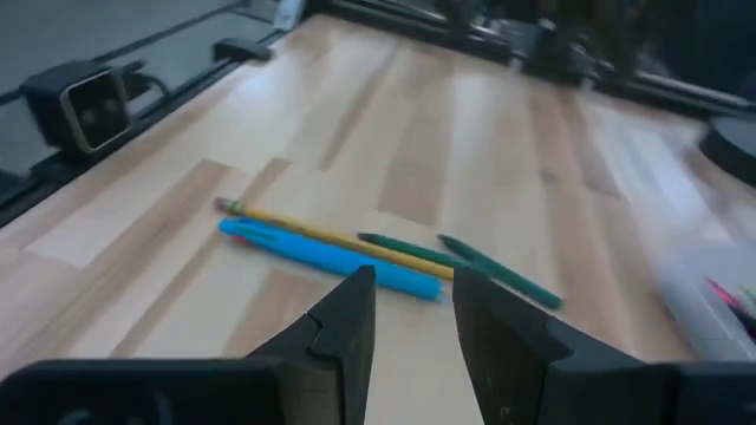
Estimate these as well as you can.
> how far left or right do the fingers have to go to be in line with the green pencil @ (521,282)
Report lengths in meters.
0.081 to the right
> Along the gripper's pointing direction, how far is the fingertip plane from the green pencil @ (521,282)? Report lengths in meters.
0.120
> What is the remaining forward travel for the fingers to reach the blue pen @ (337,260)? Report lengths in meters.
0.104
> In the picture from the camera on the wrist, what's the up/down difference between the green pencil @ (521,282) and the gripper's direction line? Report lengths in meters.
0.071 down
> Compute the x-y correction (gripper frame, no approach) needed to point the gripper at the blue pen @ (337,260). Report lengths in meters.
0.035 to the left; 0.047 down
